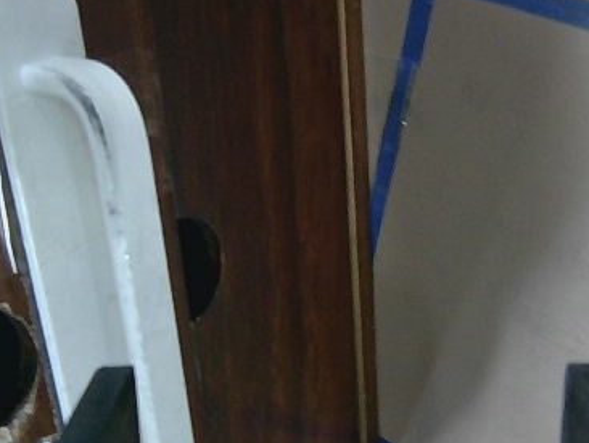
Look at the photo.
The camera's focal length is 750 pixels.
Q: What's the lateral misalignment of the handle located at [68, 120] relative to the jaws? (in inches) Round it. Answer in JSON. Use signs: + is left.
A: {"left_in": 3}
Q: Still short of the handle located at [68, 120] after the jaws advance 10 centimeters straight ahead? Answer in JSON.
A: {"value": false}
